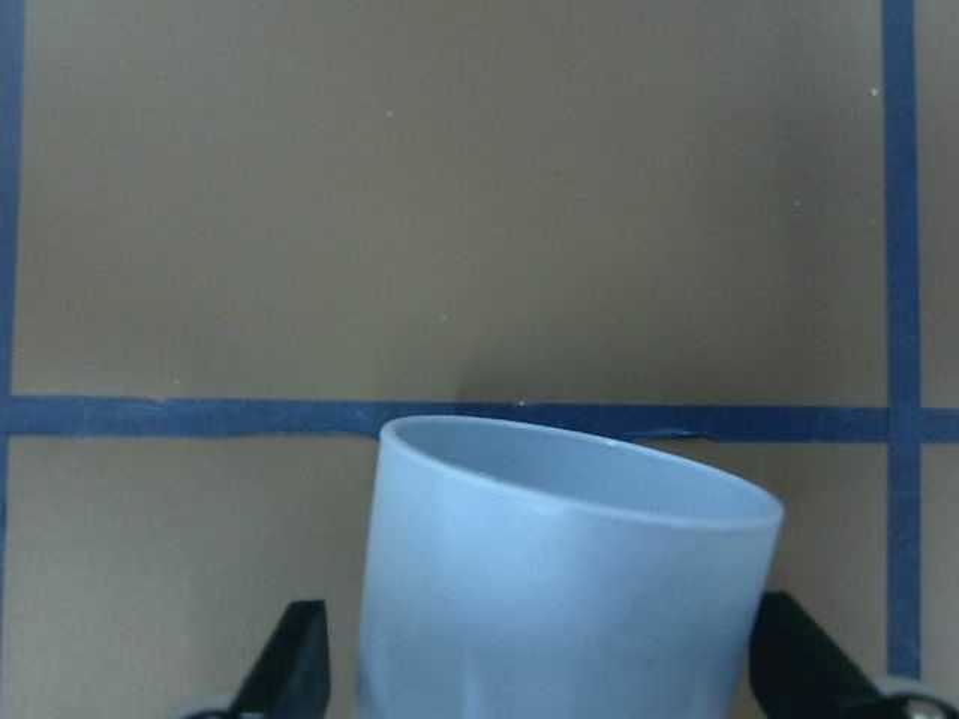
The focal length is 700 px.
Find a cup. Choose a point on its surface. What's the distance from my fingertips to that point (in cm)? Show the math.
Where the fingertips would meet: at (534, 612), depth ≈ 16.0 cm
Cup: at (570, 599), depth ≈ 11.2 cm
Ahead = object depth - fingertip depth = 11.2 - 16.0 = -4.8 cm
Right of the fingertips ≈ 0.2 cm
Down from the fingertips ≈ -1.9 cm
Total distance = √(ahead² + right² + down²) = √((-4.8)² + 0.2² + (-1.9)²) = 5.2 cm
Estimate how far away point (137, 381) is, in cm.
17.2
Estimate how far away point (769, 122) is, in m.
0.192
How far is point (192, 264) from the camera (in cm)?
17.5
